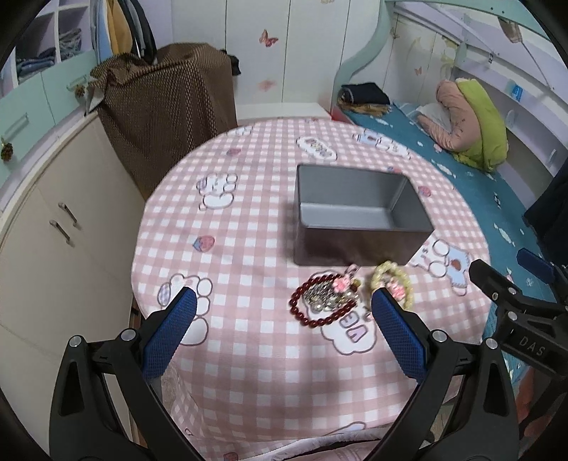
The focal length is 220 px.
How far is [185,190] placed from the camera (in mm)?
304

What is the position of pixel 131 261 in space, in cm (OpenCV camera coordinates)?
(-71.1, 15.5, 82.6)

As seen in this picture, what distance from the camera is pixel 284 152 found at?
373mm

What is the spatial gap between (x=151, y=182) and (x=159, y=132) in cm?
28.8

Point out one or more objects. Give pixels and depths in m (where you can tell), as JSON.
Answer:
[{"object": "open rectangular grey metal tin", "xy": [359, 227]}, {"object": "pink checked cloth", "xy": [249, 248], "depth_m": 0.245}, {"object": "dark red beaded bracelet", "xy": [312, 323]}]

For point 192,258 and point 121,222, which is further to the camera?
point 121,222

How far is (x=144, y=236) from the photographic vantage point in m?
0.246

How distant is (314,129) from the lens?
1.448 feet

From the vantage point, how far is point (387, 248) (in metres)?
0.207

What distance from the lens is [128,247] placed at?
2.672 feet

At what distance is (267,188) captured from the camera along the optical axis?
12.24 inches

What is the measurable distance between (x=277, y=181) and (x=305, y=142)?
0.454 ft

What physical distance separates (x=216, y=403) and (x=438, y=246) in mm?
331

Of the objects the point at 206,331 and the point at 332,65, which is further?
the point at 332,65

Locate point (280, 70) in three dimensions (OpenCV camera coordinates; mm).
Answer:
(-27, -1067, 1192)

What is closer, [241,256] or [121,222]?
[241,256]

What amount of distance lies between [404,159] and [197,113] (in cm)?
68.3

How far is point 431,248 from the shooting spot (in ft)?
0.827
